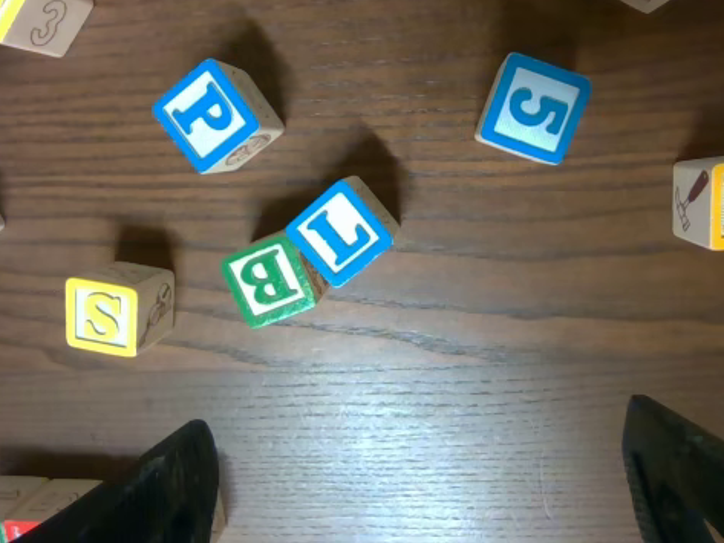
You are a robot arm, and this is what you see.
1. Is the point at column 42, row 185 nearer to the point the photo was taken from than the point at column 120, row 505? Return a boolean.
False
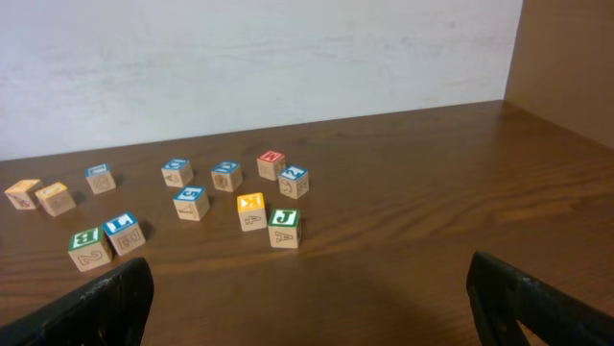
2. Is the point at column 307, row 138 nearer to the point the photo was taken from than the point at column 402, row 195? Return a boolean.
False
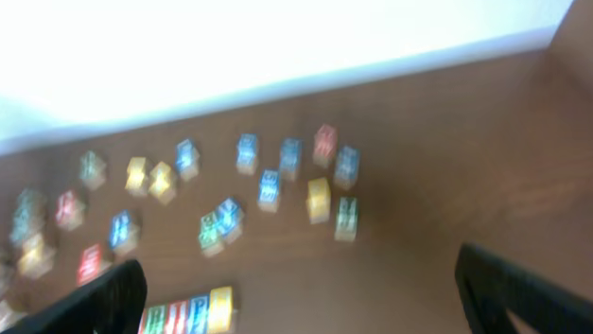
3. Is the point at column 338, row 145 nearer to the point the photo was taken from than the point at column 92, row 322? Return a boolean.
False
